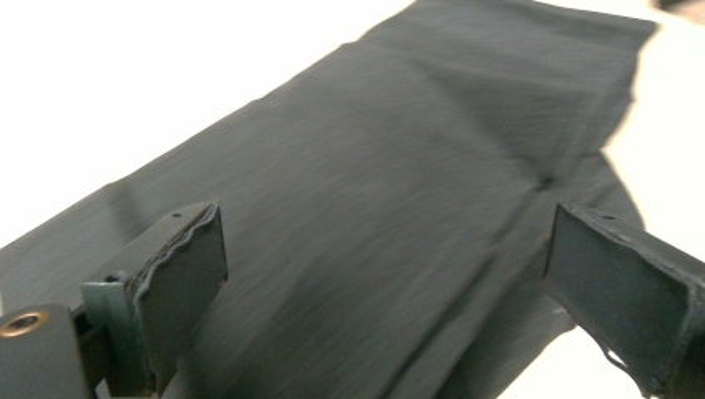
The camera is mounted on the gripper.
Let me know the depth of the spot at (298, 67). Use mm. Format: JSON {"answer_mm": 239}
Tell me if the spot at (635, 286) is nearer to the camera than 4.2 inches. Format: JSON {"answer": true}
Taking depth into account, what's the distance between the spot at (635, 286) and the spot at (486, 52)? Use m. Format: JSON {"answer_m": 0.208}
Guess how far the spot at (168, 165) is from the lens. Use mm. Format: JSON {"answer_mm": 211}
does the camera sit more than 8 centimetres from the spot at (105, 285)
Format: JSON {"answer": false}
